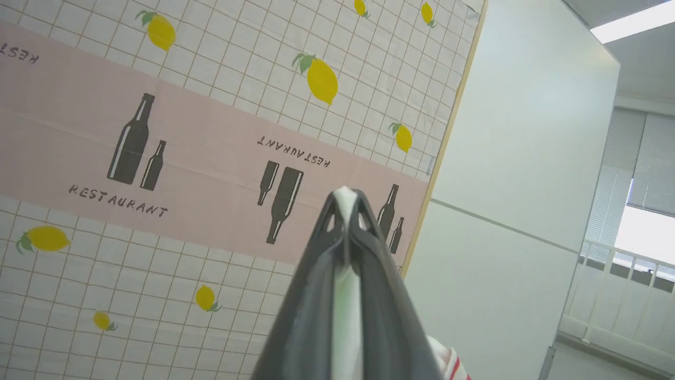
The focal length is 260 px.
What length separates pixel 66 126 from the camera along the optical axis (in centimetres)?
47.3

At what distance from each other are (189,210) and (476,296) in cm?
106.4

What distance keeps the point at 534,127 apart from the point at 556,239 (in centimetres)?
47.1

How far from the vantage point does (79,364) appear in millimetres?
505

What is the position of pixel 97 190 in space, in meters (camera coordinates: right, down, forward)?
(-0.480, 0.021, 0.497)

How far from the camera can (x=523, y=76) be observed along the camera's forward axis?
0.834 meters

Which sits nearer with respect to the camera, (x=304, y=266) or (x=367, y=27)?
(x=304, y=266)

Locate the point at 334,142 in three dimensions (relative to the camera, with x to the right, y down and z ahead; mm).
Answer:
(-5, -93, 636)

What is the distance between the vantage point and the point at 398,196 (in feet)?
2.296

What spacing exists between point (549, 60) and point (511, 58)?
192 millimetres

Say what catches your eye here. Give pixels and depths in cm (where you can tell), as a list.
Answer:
- wall hanging [157, 105]: 51.6 cm
- garment [346, 295]

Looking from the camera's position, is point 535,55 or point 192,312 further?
point 535,55

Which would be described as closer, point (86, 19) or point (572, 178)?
point (86, 19)

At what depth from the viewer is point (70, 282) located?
493 mm

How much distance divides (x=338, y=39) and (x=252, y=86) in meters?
0.238

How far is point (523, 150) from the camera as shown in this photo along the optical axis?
85.7 centimetres

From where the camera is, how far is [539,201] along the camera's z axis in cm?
91.3

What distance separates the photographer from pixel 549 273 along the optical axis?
41.19 inches
